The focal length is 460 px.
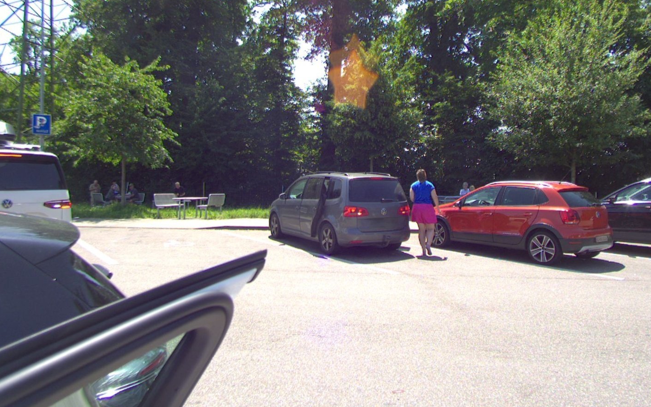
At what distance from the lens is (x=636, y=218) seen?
938cm

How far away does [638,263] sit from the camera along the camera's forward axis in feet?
26.7

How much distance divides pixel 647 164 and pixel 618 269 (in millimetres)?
14944

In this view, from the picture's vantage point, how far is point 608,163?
1992 cm

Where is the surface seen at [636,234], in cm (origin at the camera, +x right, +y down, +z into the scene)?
(685, 60, 944)

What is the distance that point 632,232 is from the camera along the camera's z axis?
31.2 feet

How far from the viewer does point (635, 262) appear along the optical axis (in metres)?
8.23

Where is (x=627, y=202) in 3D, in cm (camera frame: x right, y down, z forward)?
(677, -5, 958)

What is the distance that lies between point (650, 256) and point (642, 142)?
44.3 feet

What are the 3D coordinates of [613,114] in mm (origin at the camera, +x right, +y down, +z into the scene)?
(10339, -2922, 15121)

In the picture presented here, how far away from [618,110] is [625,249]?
723cm

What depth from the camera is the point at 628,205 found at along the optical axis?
9485mm

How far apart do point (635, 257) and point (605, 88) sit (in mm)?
8884

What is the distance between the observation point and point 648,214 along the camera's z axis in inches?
365

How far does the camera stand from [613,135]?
54.8 feet

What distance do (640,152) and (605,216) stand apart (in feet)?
46.7

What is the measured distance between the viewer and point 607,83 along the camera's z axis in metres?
15.4
